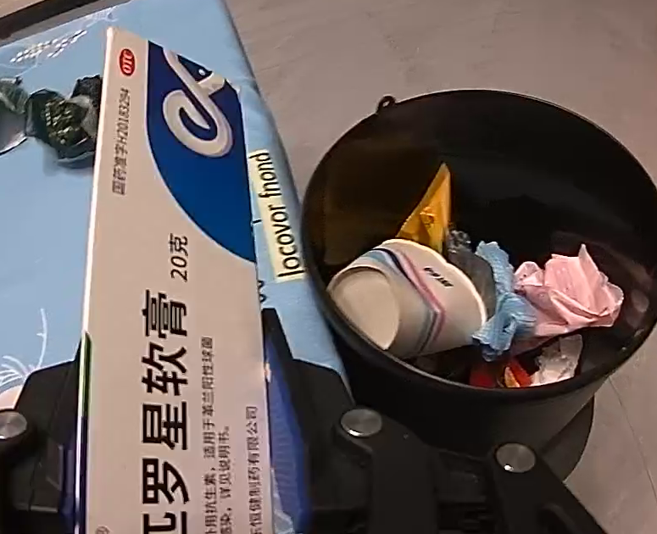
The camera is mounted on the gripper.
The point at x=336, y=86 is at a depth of 43.3 in.
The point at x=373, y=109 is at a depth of 40.8 in.
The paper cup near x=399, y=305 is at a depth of 10.5 in.
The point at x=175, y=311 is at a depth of 3.7 in.
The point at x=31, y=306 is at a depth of 10.9 in.
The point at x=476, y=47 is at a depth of 44.9 in.
